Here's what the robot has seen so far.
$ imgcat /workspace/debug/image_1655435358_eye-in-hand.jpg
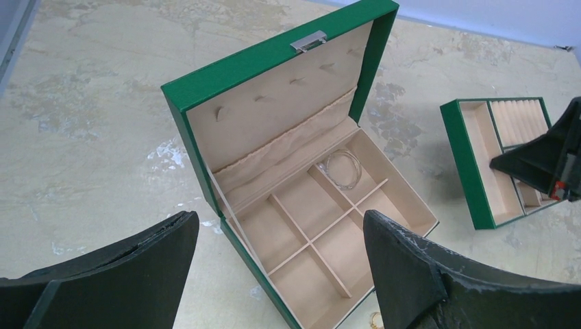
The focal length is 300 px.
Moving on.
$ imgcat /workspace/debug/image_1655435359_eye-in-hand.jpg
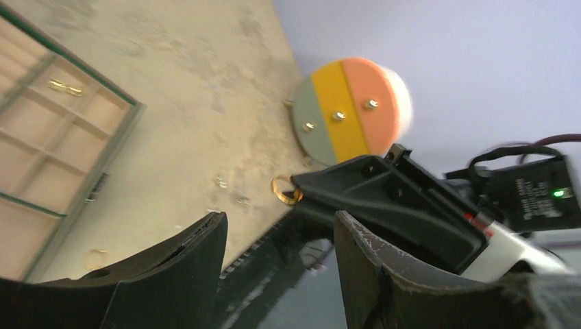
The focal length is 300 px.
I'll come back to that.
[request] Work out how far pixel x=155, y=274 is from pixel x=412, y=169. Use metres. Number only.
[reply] 0.201
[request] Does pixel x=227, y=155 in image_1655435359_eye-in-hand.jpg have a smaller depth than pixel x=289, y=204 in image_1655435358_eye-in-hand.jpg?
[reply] No
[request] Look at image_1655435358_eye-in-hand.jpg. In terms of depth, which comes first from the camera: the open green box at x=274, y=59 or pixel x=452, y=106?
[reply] open green box at x=274, y=59
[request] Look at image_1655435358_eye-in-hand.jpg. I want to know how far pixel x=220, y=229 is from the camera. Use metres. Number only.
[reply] 0.378
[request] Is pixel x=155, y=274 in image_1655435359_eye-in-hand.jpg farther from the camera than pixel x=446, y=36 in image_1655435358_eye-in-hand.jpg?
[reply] No
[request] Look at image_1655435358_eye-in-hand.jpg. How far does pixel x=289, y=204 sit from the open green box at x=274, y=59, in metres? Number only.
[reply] 0.229
